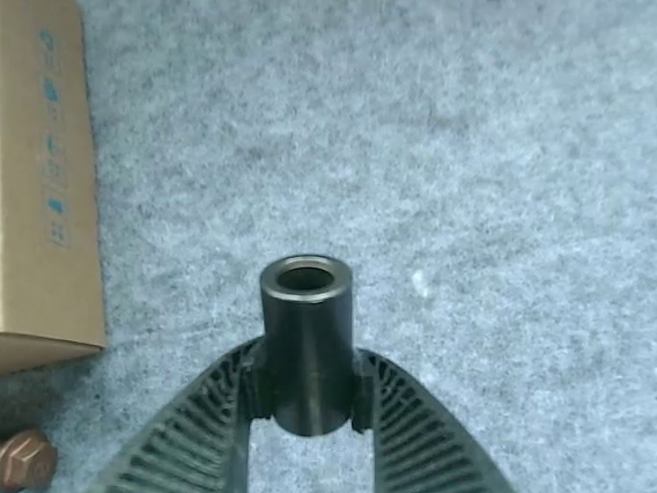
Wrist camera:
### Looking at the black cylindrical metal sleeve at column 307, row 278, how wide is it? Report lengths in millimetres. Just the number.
18

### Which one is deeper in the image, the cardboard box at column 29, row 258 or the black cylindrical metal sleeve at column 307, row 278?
cardboard box

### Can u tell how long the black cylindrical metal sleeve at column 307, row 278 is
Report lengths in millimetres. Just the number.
39

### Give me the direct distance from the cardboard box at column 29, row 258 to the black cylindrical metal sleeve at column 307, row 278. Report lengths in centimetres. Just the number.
9.6

